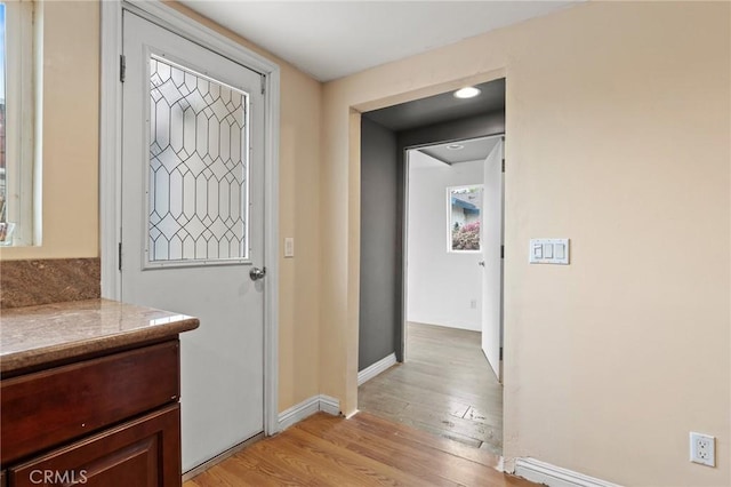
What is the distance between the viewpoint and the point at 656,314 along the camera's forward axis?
4.91 feet

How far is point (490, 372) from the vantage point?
128 inches

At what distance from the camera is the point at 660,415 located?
58.6 inches

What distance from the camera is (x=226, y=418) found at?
191cm

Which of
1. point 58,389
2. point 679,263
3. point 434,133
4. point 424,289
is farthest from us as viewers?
point 424,289

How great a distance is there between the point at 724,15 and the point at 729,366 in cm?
131

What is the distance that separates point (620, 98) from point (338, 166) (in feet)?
5.05

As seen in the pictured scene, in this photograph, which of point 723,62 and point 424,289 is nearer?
point 723,62

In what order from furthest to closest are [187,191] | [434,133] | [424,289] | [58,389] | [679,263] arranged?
[424,289] > [434,133] > [187,191] > [679,263] > [58,389]

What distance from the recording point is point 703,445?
1.41m

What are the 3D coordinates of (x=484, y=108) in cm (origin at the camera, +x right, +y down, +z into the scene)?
(93, -106, 285)

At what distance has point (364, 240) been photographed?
10.2ft

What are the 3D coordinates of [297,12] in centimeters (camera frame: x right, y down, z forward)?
(-32, -108, 170)

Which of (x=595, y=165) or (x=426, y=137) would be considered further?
(x=426, y=137)

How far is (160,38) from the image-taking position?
1605 millimetres

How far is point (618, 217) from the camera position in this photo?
1.57m

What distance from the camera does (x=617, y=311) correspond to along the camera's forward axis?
1574 millimetres

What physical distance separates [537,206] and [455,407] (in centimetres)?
157

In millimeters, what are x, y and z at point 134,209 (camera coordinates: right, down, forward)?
(-975, -142, 1534)

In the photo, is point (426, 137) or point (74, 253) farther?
point (426, 137)

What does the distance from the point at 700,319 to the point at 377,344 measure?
7.54ft

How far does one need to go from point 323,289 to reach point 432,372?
56.7 inches

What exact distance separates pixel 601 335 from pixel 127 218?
2094 mm
